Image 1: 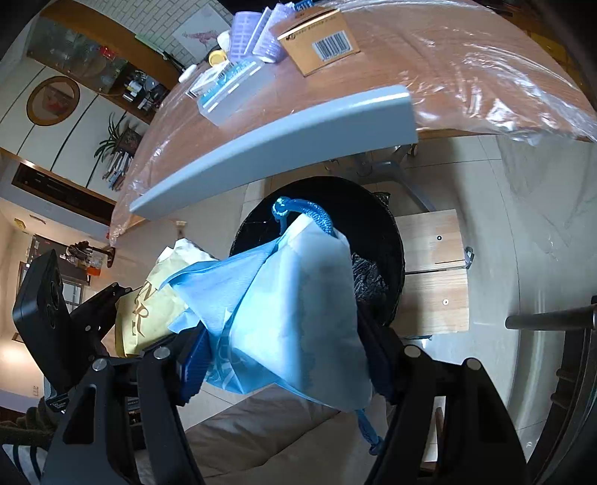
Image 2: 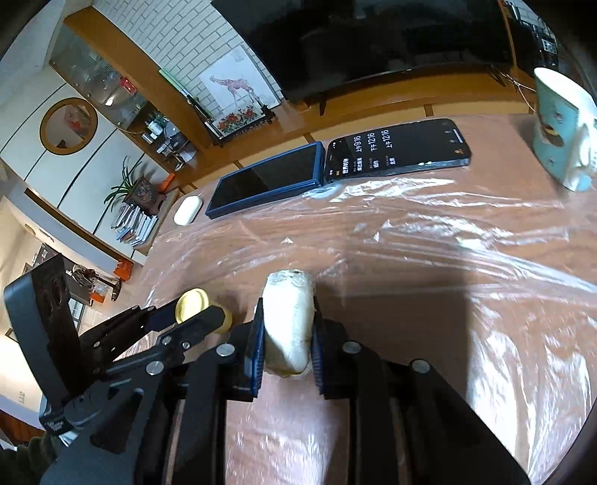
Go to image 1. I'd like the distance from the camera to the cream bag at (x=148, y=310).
Around 14.5 centimetres
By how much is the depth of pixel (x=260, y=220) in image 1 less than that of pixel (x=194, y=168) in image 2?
117.2 centimetres
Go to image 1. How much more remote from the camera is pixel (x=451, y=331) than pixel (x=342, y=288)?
Around 25.6 centimetres
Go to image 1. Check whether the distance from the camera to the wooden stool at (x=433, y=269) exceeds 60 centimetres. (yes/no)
No
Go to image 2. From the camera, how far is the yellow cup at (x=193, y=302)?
Around 16.9 centimetres
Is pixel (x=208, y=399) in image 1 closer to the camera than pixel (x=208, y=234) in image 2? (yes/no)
No
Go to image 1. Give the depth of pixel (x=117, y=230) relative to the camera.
Around 32.3 centimetres
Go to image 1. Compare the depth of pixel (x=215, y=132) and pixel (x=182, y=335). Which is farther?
Pixel (x=215, y=132)
